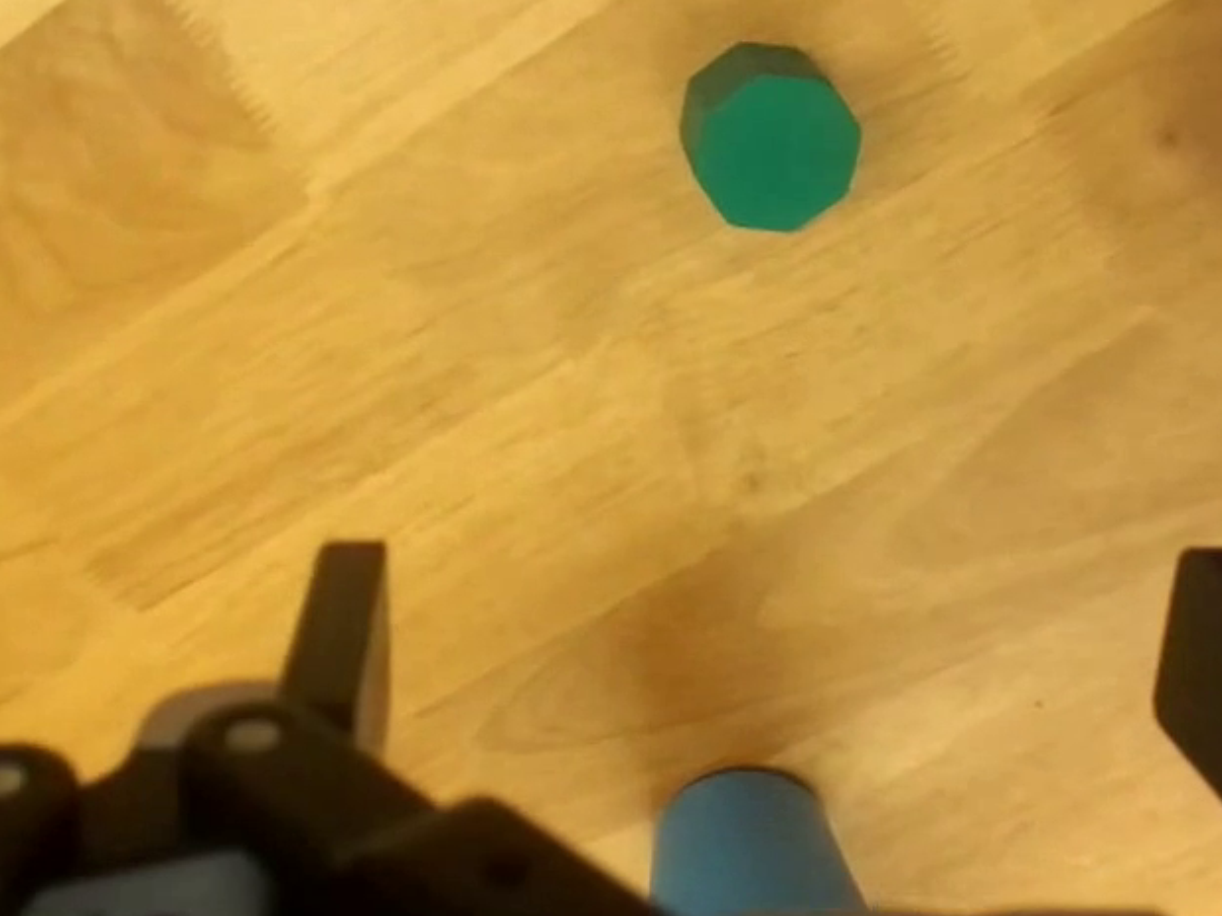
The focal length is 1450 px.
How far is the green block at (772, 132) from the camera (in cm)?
32.7
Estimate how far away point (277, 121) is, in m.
0.383
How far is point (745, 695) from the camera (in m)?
0.464
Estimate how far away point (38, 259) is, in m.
0.403
